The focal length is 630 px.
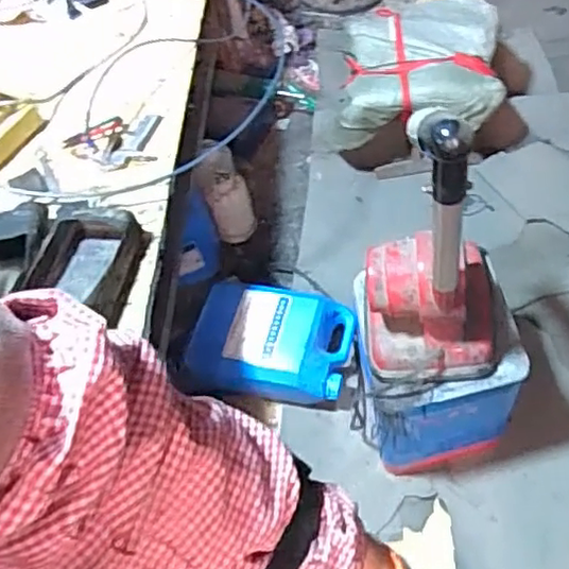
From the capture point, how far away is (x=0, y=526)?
28.4 centimetres

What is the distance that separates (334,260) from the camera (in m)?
1.401

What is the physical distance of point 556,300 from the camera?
1.333 metres

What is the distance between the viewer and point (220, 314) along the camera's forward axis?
4.239 feet

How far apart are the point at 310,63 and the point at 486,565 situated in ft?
3.901

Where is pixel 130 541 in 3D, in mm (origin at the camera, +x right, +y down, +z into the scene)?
(-65, 112, 355)

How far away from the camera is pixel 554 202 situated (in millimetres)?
1408

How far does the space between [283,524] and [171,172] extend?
2.348 feet

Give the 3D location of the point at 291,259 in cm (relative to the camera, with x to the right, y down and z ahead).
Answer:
(2.4, -6.9, 147.3)

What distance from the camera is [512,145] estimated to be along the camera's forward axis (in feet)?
4.782

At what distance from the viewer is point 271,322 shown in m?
1.279

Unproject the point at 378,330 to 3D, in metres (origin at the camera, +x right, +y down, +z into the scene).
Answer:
(0.140, 0.058, 0.933)

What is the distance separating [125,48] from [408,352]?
72.0 cm

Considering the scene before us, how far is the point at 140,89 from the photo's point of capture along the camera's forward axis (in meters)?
1.095

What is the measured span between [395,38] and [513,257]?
22.44 inches

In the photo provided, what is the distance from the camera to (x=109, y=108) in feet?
3.519

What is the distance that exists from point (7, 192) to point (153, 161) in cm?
19.8
